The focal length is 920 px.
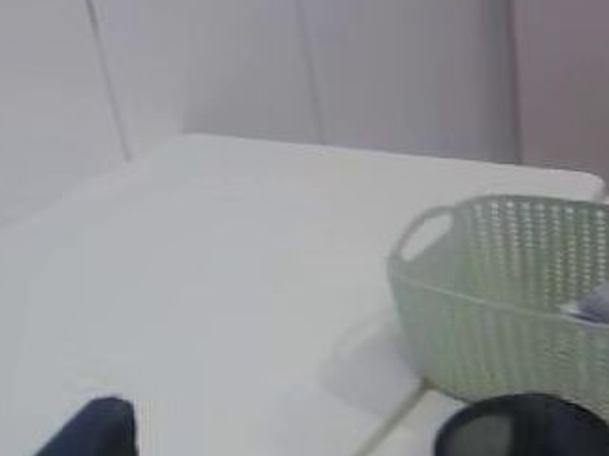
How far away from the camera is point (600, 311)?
0.614 metres

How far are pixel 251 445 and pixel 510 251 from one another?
243 mm

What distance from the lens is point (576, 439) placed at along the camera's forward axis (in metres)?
0.103

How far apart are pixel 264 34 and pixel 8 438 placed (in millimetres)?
858

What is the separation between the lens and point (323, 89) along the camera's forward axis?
1543 mm

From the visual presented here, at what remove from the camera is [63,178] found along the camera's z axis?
112.7 centimetres

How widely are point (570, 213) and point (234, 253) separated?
35.0cm

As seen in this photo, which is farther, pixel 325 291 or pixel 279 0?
pixel 279 0

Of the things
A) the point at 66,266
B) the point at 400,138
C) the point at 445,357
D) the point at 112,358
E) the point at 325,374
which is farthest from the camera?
the point at 400,138

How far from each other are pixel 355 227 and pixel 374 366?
251 millimetres

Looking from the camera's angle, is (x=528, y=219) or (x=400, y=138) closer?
(x=528, y=219)

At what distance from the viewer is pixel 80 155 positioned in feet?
3.750

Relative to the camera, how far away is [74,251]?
0.972m

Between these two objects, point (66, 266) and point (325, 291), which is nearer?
point (325, 291)

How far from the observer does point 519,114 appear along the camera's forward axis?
2.118 m

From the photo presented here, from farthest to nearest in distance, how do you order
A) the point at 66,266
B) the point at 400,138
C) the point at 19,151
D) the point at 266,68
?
1. the point at 400,138
2. the point at 266,68
3. the point at 19,151
4. the point at 66,266

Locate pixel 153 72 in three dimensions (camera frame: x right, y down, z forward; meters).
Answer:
(-0.199, -0.205, 1.220)

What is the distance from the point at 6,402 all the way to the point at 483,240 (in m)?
0.390

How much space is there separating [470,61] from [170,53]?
893mm

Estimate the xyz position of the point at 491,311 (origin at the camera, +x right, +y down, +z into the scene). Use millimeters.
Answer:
(112, 50, 555)

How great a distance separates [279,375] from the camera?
0.695 m

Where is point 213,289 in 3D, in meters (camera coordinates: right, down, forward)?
(-0.082, 0.056, 0.839)

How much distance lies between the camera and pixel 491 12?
199.7cm
